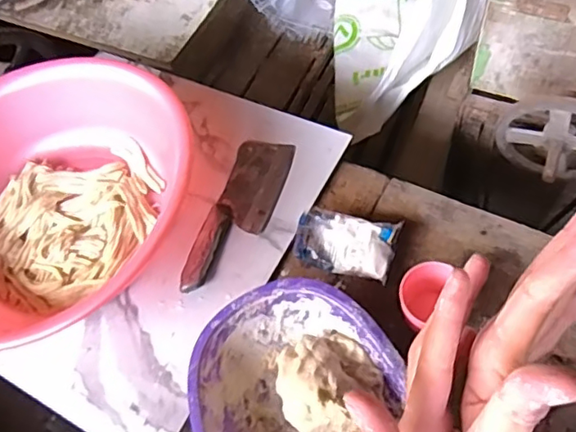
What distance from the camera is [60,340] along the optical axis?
28.49 inches

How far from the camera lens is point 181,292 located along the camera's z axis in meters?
0.738

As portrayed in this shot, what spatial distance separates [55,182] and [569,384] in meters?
0.778

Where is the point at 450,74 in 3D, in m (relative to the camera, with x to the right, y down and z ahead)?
(0.324, -0.282, 1.097)

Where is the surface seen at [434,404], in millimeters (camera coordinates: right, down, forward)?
(70, 88, 274)

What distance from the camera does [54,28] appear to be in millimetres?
1383

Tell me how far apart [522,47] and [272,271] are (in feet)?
1.872

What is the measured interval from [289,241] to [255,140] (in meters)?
0.184

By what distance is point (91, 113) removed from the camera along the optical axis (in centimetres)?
87.0

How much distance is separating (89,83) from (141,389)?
452 millimetres

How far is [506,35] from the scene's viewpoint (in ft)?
3.023

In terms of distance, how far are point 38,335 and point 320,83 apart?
97.8 centimetres

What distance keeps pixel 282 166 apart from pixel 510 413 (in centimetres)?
60.5

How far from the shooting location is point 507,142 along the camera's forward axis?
0.974 meters

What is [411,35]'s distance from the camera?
106.1 cm

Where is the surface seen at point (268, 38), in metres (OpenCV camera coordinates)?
(-0.047, -0.477, 1.490)

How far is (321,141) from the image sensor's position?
2.717 ft

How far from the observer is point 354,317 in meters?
0.636

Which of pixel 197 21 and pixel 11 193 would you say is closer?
pixel 11 193
